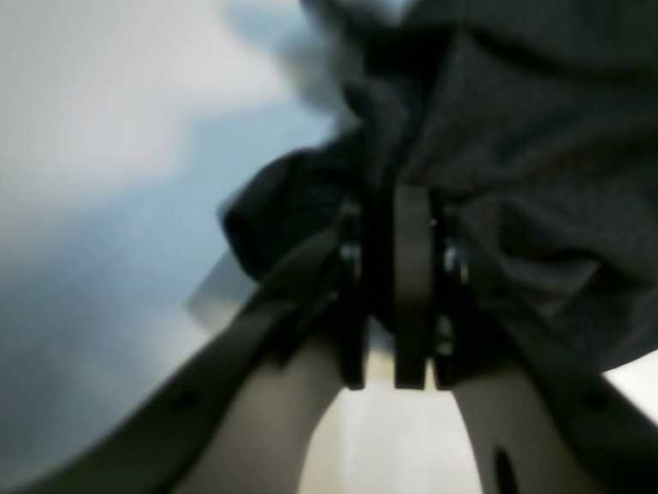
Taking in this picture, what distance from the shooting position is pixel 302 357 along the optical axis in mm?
83

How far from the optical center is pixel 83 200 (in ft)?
0.501

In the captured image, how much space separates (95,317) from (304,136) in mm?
84

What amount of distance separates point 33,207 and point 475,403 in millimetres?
139

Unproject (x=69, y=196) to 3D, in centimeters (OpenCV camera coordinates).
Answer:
(-7.7, -1.5, 15.3)

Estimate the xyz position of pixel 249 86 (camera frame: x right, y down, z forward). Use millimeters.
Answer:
(-26, -54, 162)

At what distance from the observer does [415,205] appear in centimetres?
10.3

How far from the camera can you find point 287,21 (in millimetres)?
167

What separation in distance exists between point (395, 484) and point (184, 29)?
0.165 metres

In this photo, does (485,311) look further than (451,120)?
No

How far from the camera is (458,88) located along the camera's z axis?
0.141 m

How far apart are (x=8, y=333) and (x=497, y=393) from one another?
0.138 metres

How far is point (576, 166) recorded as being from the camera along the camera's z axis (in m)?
0.143

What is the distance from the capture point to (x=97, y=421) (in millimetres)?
143

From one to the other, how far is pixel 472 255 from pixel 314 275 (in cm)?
3.2

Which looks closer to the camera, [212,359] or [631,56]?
[212,359]

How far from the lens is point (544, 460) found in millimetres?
60

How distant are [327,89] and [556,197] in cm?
8.5

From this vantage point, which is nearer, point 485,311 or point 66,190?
point 485,311

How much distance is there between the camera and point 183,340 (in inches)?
5.83

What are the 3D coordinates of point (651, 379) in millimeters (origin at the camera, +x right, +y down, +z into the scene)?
(113, 47, 150)
